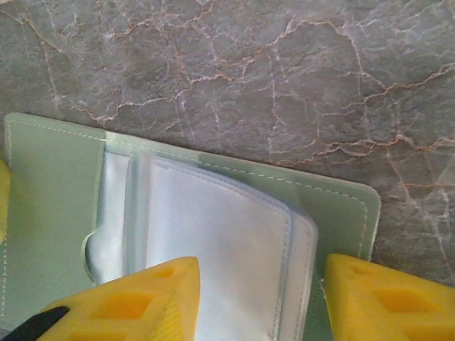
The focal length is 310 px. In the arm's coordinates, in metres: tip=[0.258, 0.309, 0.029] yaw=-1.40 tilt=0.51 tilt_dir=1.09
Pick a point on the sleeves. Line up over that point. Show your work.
Sleeves: pixel (216, 234)
Where the gripper would land: (275, 251)
Offset right in the picture ≈ -0.022 m
Offset up in the picture ≈ 0.002 m
Picture right, in the arm's axes = (cos(yaw), sin(yaw)) = (cos(-1.40), sin(-1.40)) = (0.170, -0.985)
Picture up, in the arm's axes = (-sin(yaw), cos(yaw)) = (0.985, 0.170)
Move = offset right × picture right + offset up × picture up = -0.022 × (0.170, -0.985) + 0.002 × (0.985, 0.170) = (-0.002, 0.022) m
Goal = tip + move = (0.258, 0.309) + (-0.002, 0.022) = (0.256, 0.331) m
Length of the move = √((-0.002)² + 0.022²) = 0.022 m
Lined up already (within 0.02 m)? 0.022 ≥ 0.02, so no
